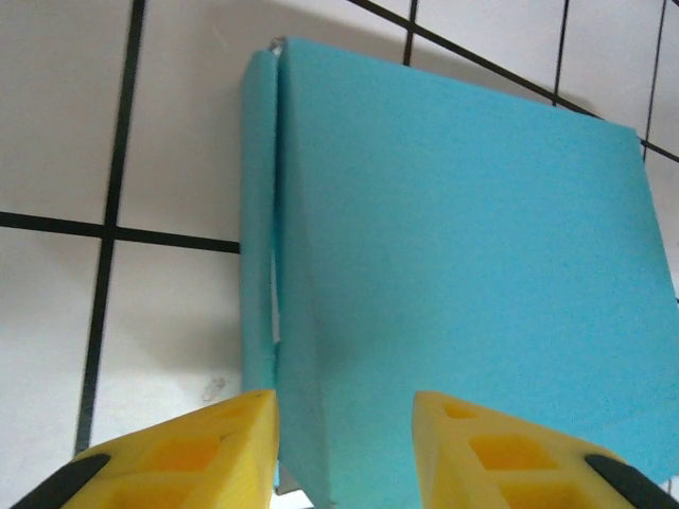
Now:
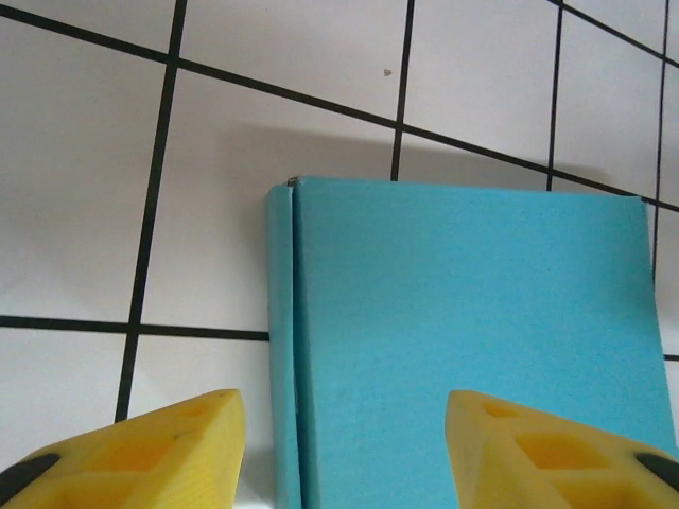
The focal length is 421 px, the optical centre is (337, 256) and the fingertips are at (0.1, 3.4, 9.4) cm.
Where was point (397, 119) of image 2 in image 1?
[409, 18]
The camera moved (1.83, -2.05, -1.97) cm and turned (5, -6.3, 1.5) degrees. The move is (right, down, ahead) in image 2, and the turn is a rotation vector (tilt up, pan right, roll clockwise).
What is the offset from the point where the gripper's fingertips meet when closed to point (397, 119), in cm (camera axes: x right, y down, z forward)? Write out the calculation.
Same point in image 1: (409, 18)
Lens distortion: small
Without the rotation = (409, 18) rotated by (-5, 6.3, -1.5) degrees = (448, 57)
Parallax in y = 57 - 119 = -62 px
Pixels from centre = 57 - 256 = -199 px
Depth = (focal length · move down - pixels from centre · move ahead) / parallax = (421 · (-2.05) - (-199) · (-1.97)) / (-62) = (-863.05 - 392.03) / (-62) = -1255.08 / (-62) = 20.2 cm
Right of the camera = (x - centre x) · depth / focal length = (397 - 337) · 20.2 / 421 = 2.9 cm
Down from the camera = (y - centre y) · depth / focal length = (119 - 256) · 20.2 / 421 = -6.6 cm
From the fingertips = (right, down, depth) - fingertips = (2.9, -6.6, 20.2) - (0.1, 3.4, 9.4) = (2.8, -10.0, 10.8) cm
If I closed now, would that point be between the fingertips? no
